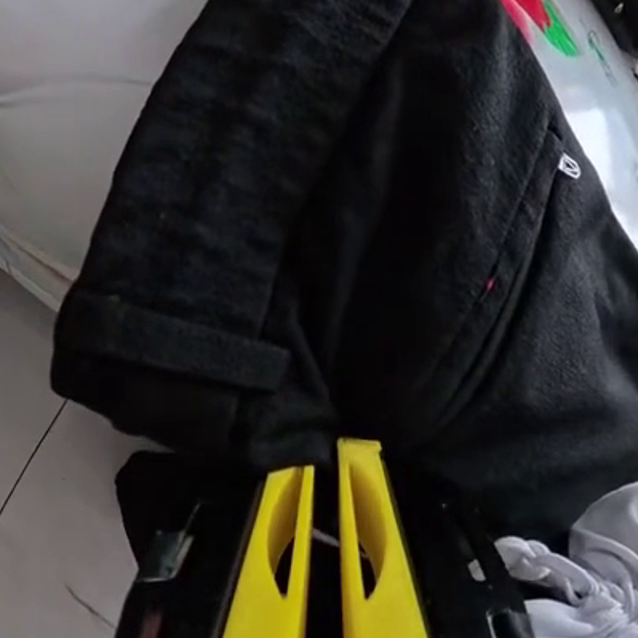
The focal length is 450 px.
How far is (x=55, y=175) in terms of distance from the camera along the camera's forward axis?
0.150m

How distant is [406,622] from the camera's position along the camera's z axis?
0.205 feet

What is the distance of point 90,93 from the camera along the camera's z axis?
129 mm

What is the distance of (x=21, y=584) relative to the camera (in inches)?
25.66

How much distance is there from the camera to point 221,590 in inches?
2.70

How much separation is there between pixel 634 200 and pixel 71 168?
1.549ft

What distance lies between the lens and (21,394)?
0.735 metres

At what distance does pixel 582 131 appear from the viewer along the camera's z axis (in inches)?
12.96

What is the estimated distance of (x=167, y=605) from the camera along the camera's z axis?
2.57 inches

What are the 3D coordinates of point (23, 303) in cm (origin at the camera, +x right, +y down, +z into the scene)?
(-56.0, -6.0, 76.6)

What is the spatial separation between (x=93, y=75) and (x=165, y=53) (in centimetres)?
2.4

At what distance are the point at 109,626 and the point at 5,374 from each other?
1.793 feet

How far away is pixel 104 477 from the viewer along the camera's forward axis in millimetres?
795

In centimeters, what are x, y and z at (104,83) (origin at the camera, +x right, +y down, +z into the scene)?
(-6.7, -7.9, 13.0)

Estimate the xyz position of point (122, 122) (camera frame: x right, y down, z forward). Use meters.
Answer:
(-0.063, -0.067, 0.136)
